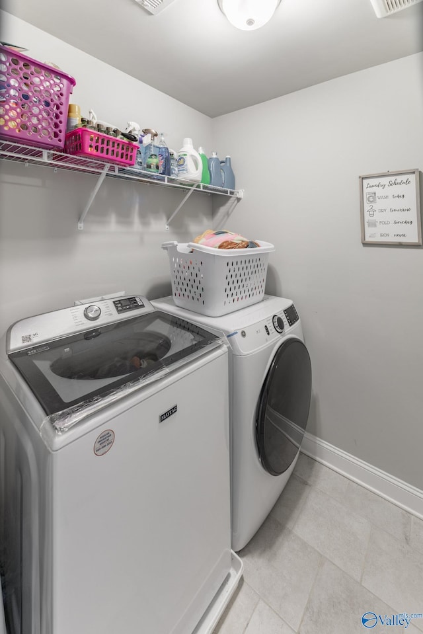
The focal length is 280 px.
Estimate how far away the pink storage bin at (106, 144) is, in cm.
114.2
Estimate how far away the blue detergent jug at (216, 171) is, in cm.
196.8
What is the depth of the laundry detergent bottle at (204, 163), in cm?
182.5
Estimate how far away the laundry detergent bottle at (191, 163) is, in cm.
168.0
